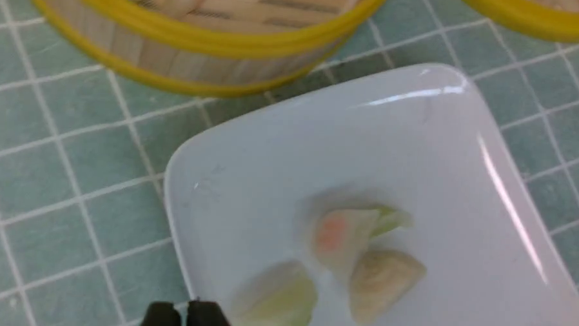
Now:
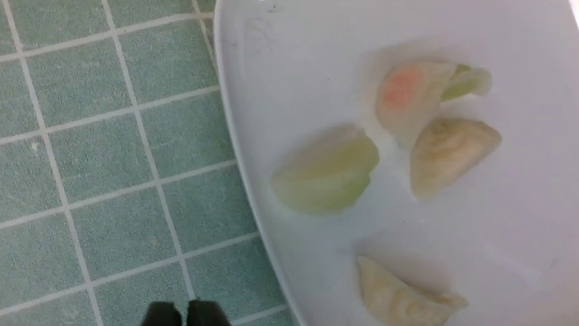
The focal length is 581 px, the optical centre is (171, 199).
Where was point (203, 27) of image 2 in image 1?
[157, 187]
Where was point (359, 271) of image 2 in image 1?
out of view
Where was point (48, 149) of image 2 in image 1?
[25, 304]
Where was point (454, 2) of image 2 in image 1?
[375, 147]
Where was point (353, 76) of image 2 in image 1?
[291, 220]
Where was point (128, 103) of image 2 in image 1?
[95, 257]
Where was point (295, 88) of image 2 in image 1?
[241, 234]
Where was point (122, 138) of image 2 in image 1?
[90, 290]
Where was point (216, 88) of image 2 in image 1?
[170, 239]
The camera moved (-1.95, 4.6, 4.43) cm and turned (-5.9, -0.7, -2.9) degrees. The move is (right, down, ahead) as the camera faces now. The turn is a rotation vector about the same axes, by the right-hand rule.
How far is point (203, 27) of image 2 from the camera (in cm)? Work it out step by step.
In image 1: (157, 187)
Lens distortion: small
With the camera's turn undone = (157, 187) rotated by (5.9, 0.7, 2.9) degrees = (166, 126)
Parallax in y = 126 - 27 = 99 px
Pixels from centre = 126 - 199 = -73 px
Depth = (focal length * move down - pixels from centre * move ahead) / parallax = (581 * 4.6 - (-73) * 4.43) / 99 = (2672.6 - (-323.39)) / 99 = 2995.99 / 99 = 30.3 cm
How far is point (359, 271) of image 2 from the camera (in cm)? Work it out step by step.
In image 1: out of view, so can't triangulate
Depth: about 30.1 cm
